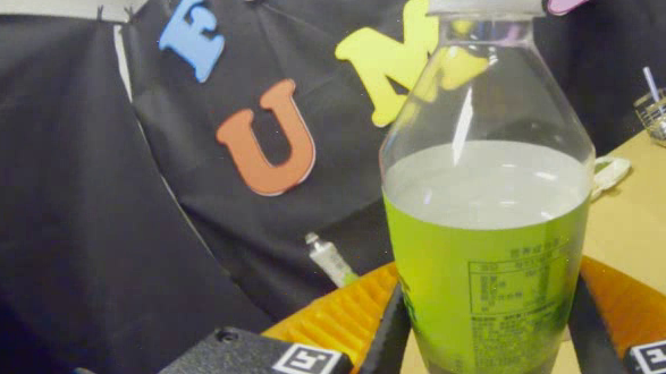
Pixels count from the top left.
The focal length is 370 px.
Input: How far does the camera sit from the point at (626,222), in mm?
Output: Approximately 387 mm.
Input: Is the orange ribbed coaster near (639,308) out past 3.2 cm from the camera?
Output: yes
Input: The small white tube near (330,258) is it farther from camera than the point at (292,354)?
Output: yes
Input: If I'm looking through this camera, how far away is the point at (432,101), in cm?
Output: It's roughly 9.3 cm from the lens.
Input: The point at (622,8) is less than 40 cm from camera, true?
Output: no
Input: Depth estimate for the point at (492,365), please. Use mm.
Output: Roughly 110 mm from the viewpoint.
